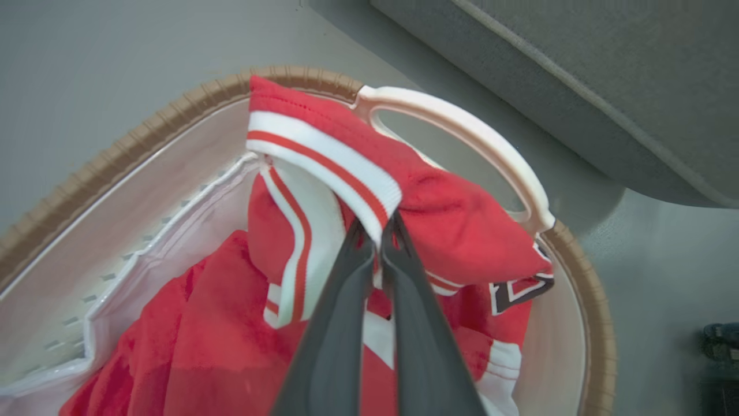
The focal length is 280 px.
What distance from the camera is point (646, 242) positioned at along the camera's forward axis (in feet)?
1.15

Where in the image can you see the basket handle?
(480,136)

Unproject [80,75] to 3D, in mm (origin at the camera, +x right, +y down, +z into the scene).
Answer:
(-295, -144, 260)

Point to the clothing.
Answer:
(461, 225)

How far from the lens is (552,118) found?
26.9 cm

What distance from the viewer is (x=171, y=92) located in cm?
27.7

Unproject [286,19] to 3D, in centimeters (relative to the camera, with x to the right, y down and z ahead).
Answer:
(-10.4, -24.3, 33.3)

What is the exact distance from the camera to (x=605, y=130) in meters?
0.24

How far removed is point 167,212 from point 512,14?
289mm

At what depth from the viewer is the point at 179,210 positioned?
17.7cm

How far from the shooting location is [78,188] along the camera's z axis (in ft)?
0.40

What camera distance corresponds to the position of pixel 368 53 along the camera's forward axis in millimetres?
347

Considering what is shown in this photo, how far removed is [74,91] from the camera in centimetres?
25.5

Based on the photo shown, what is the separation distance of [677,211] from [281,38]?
0.58 meters

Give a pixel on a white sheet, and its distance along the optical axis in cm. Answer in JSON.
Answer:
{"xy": [133, 242], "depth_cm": 16.0}

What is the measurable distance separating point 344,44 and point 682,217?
20.68 inches

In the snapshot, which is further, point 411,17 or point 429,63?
point 429,63

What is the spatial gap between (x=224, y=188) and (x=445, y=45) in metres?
0.25

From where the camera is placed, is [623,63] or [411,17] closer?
[623,63]

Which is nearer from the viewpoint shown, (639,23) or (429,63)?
(639,23)
